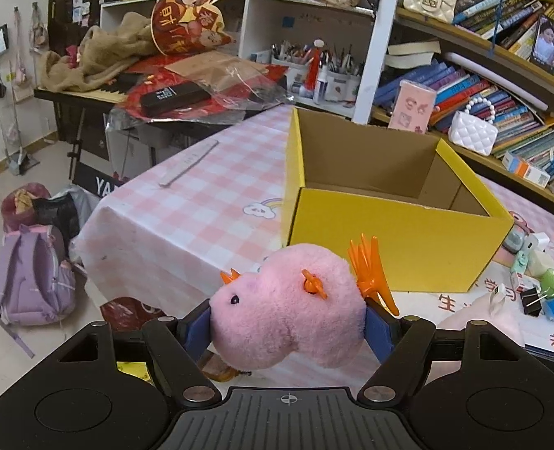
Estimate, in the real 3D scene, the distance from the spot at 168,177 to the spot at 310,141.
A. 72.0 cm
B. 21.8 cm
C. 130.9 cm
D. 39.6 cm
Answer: B
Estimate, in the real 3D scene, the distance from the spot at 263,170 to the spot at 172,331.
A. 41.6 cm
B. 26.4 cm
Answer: A
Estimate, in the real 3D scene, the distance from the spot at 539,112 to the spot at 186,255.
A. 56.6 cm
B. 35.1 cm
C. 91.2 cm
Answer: C
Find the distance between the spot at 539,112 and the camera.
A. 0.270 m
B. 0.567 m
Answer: B
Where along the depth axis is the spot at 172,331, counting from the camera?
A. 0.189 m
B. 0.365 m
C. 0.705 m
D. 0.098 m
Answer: D
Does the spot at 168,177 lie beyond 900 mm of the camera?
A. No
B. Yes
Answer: A
